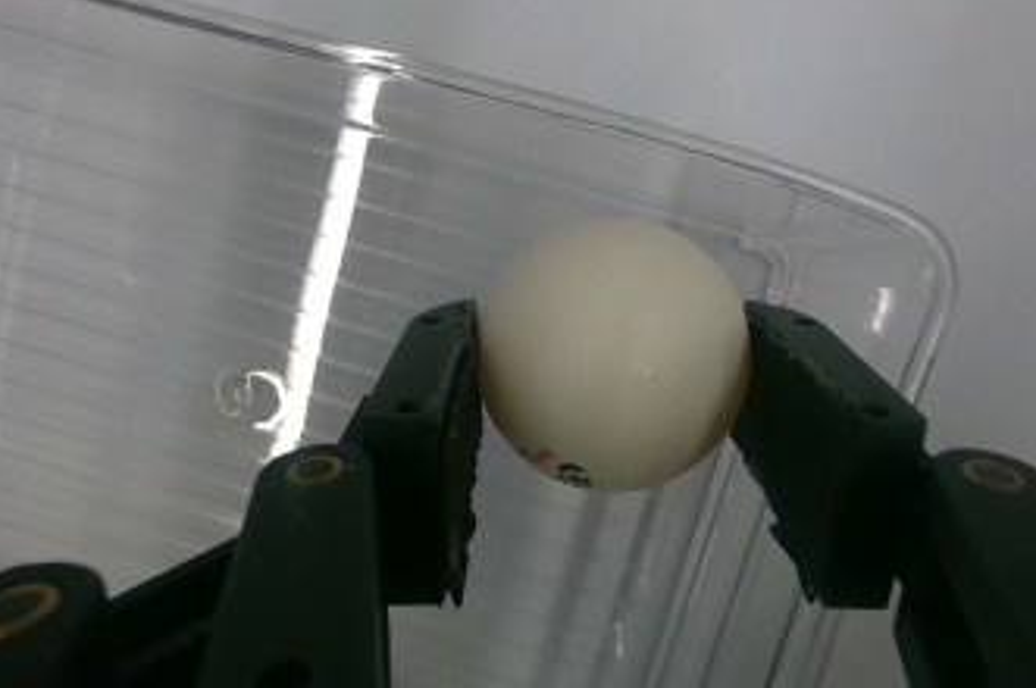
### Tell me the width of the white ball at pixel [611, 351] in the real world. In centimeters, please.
It measures about 3.4 cm.

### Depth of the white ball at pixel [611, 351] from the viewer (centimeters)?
Estimated at 7.6 cm.

